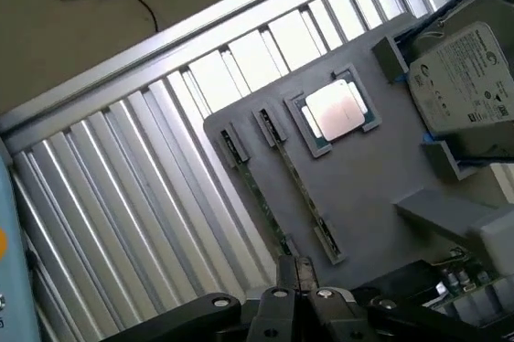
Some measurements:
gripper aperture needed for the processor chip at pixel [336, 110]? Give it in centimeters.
4.8 centimeters
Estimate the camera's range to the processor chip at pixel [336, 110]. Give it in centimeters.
29.9 centimeters
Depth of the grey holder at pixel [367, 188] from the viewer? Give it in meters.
0.314 meters
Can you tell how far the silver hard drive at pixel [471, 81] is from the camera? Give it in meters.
0.223 meters
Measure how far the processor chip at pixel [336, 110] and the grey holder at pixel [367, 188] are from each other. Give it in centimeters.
7.5 centimeters
